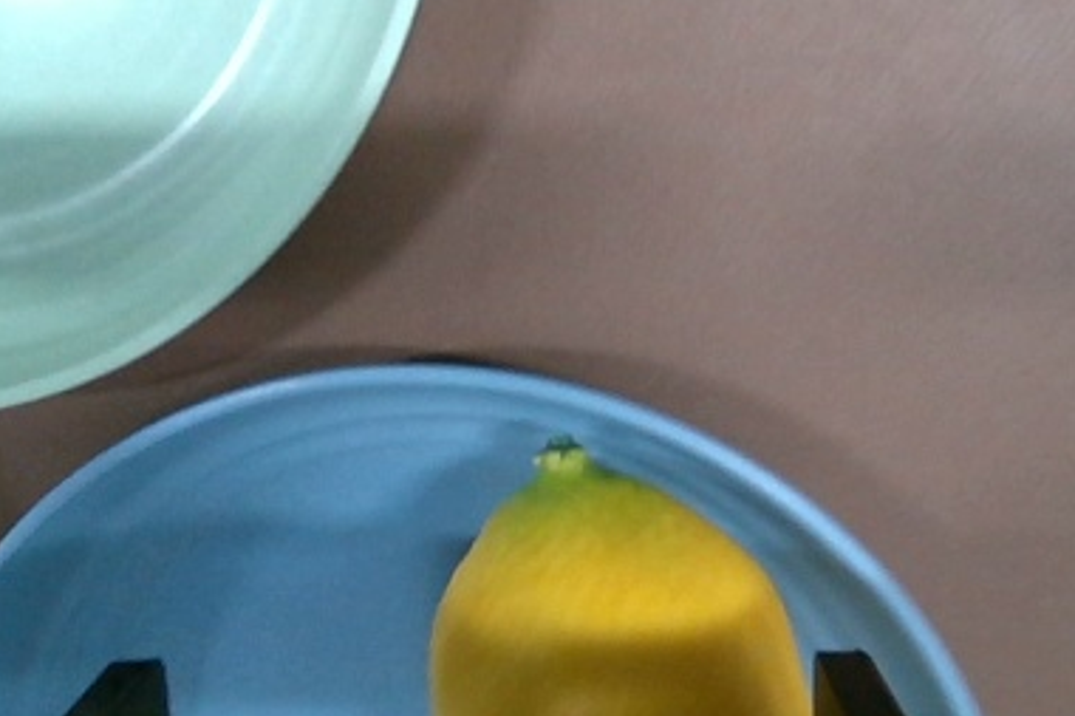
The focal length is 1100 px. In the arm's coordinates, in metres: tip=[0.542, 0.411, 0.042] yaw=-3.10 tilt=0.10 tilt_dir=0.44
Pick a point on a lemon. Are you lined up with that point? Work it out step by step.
Lemon: pixel (612, 663)
Going straight down, the gripper lands at: (494, 669)
Gap right in the image ≈ 0.018 m
Gap up in the image ≈ 0.007 m
Image right, in the arm's axes = (cos(yaw), sin(yaw)) = (cos(-3.10), sin(-3.10)) = (-0.999, -0.042)
Image up, in the arm's axes = (-sin(yaw), cos(yaw)) = (0.042, -0.999)
Move = gap right × image right + gap up × image up = 0.018 × (-0.999, -0.042) + 0.007 × (0.042, -0.999) = (-0.018, -0.008) m
Goal = tip + move = (0.542, 0.411) + (-0.018, -0.008) = (0.524, 0.403) m
Length of the move = √((-0.018)² + (-0.008)²) = 0.01970 m
Lined up (within 0.02 m)? 0.01970 < 0.02, so yes
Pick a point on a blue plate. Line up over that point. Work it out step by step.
Blue plate: pixel (267, 541)
Going straight down, the gripper lands at: (494, 669)
Gap right in the image ≈ -0.046 m
Gap up in the image ≈ 0.006 m
Image right, in the arm's axes = (cos(yaw), sin(yaw)) = (cos(-3.10), sin(-3.10)) = (-0.999, -0.042)
Image up, in the arm's axes = (-sin(yaw), cos(yaw)) = (0.042, -0.999)
Move = gap right × image right + gap up × image up = -0.046 × (-0.999, -0.042) + 0.006 × (0.042, -0.999) = (0.046, -0.004) m
Goal = tip + move = (0.542, 0.411) + (0.046, -0.004) = (0.588, 0.407) m
Length of the move = √(0.046² + (-0.004)²) = 0.046 m
Lined up before the move (within 0.02 m)? 0.046 ≥ 0.02, so no
